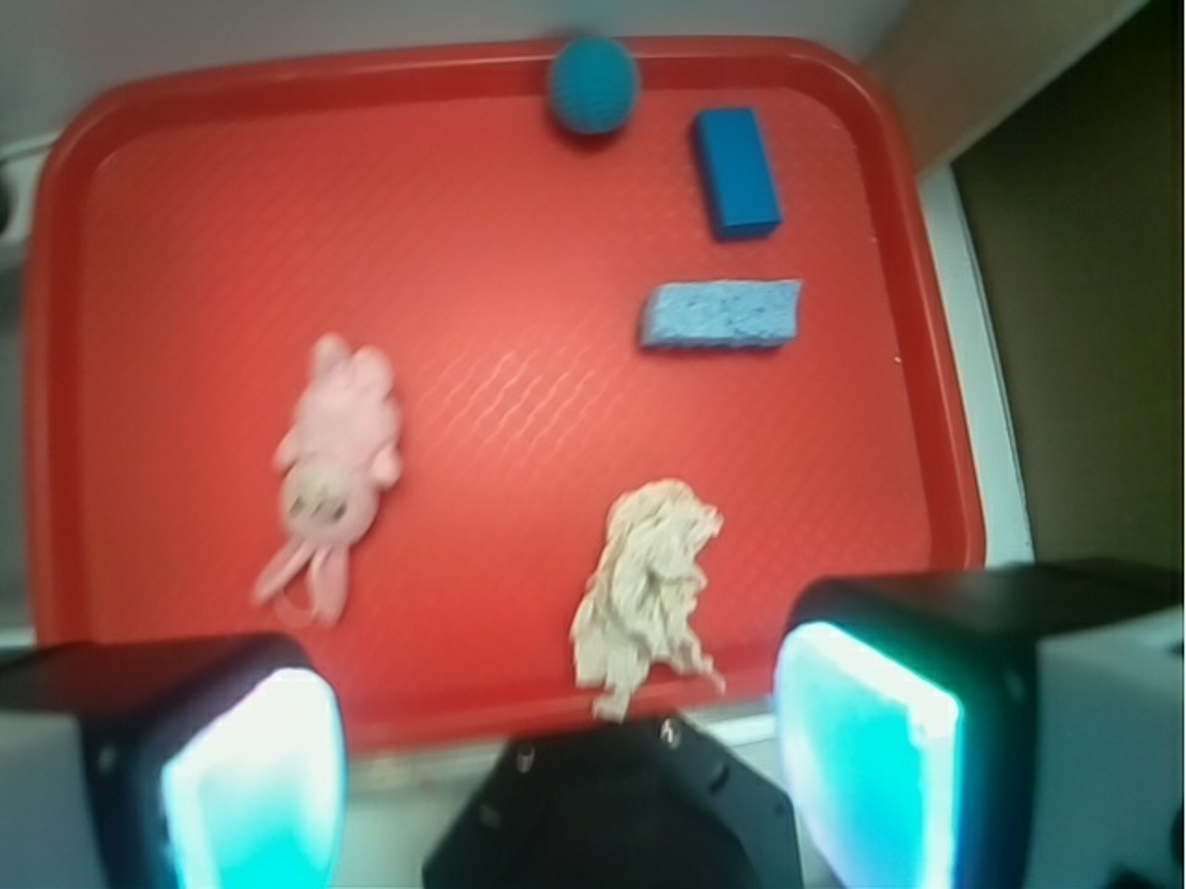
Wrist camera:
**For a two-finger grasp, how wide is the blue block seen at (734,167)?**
roughly 3.1 centimetres

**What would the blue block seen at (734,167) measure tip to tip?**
roughly 6.2 centimetres

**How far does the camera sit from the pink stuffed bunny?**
roughly 24.2 centimetres

